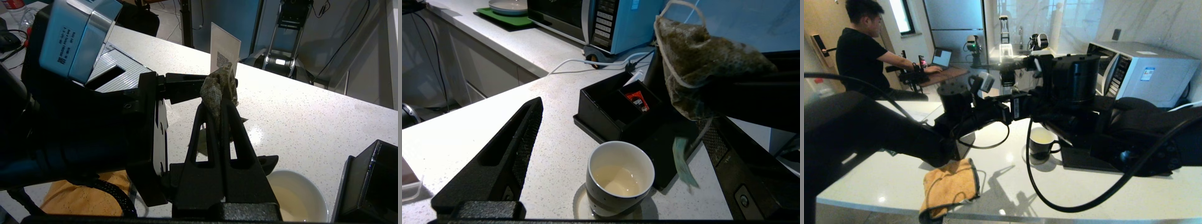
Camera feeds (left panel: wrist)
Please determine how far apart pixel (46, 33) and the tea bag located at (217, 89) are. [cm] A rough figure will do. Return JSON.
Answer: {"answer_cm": 10}
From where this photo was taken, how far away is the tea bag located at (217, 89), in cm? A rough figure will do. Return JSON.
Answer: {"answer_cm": 12}
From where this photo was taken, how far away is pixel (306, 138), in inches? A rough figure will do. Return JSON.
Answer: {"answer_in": 17}
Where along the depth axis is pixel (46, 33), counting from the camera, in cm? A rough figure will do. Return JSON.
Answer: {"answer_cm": 11}
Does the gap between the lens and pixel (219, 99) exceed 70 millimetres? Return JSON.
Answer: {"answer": true}
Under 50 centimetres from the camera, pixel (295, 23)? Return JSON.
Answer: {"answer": false}
